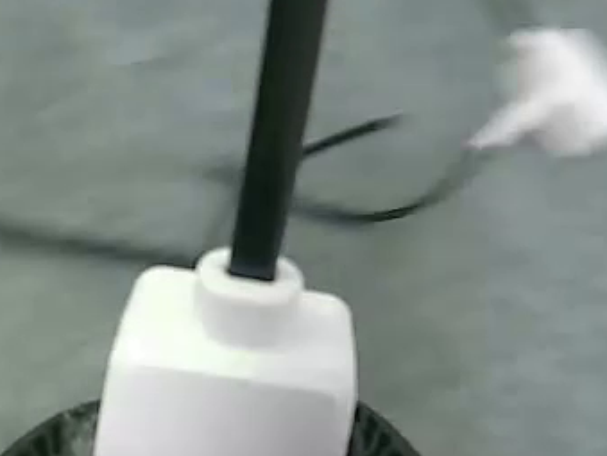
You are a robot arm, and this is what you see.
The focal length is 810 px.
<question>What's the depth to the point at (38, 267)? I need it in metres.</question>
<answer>0.259 m</answer>
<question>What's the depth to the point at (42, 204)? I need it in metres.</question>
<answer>0.265 m</answer>
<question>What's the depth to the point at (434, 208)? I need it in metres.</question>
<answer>0.346 m</answer>
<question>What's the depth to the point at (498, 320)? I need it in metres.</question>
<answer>0.348 m</answer>
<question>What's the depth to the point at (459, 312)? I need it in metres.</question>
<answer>0.339 m</answer>
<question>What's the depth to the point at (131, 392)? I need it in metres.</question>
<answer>0.108 m</answer>
